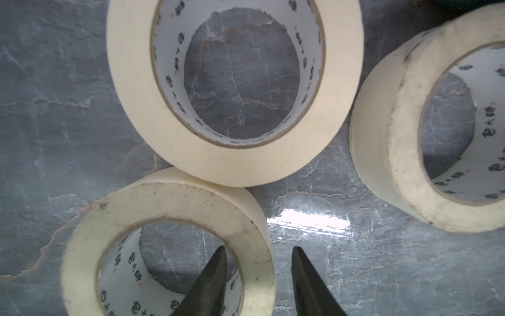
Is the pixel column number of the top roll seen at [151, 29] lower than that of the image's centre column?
Yes.
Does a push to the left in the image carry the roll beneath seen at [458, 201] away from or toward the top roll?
Toward.
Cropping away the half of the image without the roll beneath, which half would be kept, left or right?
Right.
